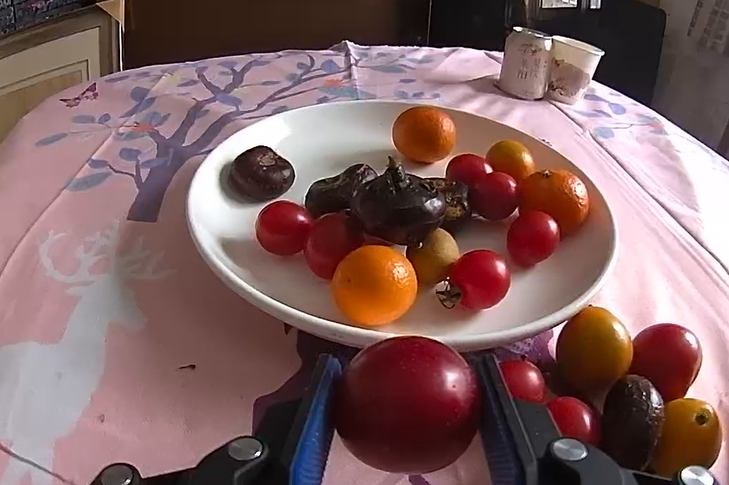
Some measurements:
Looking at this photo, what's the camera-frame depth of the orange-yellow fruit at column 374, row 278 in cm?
roughly 17.9 centimetres
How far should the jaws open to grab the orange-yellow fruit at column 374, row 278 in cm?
roughly 3.6 centimetres
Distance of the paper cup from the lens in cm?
roughly 50.1 centimetres
